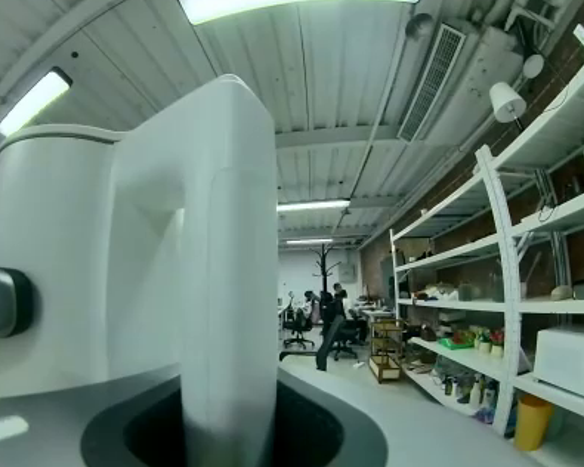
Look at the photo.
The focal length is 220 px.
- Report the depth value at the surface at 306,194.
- Roughly 4.19 meters
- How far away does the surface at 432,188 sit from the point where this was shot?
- Roughly 3.23 meters
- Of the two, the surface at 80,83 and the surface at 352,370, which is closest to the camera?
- The surface at 80,83
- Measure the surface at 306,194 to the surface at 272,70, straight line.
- Roughly 2.58 meters
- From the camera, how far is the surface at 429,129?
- Roughly 2.11 meters
